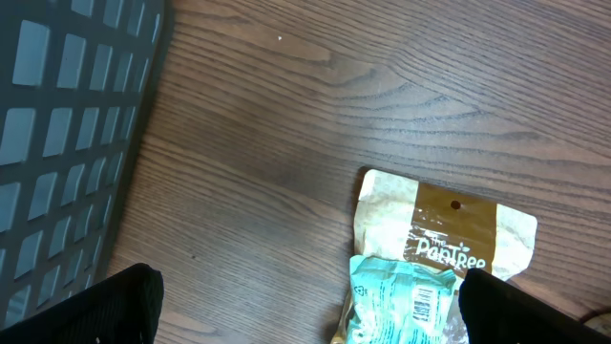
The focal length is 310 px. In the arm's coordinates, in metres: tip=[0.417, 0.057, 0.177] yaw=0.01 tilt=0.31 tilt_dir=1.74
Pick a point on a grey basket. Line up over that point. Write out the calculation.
Grey basket: at (79, 57)
Spot straight below the gripper: (316, 180)
Gap right in the picture ≈ -0.115 m
Gap up in the picture ≈ 0.080 m
Picture right, in the arm's axes = (cos(yaw), sin(yaw)) = (cos(0.01), sin(0.01)) = (1.000, 0.010)
Picture up, in the arm's axes = (-sin(yaw), cos(yaw)) = (-0.010, 1.000)
Move = gap right × picture right + gap up × picture up = -0.115 × (1.000, 0.010) + 0.080 × (-0.010, 1.000) = (-0.116, 0.079) m
New position = tip + move = (0.417, 0.057) + (-0.116, 0.079) = (0.301, 0.136) m
Distance to move = √((-0.116)² + 0.079²) = 0.140 m
Lined up to begin with (within 0.02 m)? 0.140 ≥ 0.02, so no
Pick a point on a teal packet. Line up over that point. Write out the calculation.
Teal packet: at (402, 294)
Spot straight below the gripper: (316, 180)
Gap right in the picture ≈ 0.067 m
Gap up in the picture ≈ -0.080 m
Picture right, in the arm's axes = (cos(yaw), sin(yaw)) = (cos(0.01), sin(0.01)) = (1.000, 0.010)
Picture up, in the arm's axes = (-sin(yaw), cos(yaw)) = (-0.010, 1.000)
Move = gap right × picture right + gap up × picture up = 0.067 × (1.000, 0.010) + (-0.080) × (-0.010, 1.000) = (0.068, -0.079) m
New position = tip + move = (0.417, 0.057) + (0.068, -0.079) = (0.485, -0.022) m
Distance to move = √(0.068² + (-0.079)²) = 0.104 m
Lined up to begin with (within 0.02 m)? 0.104 ≥ 0.02, so no
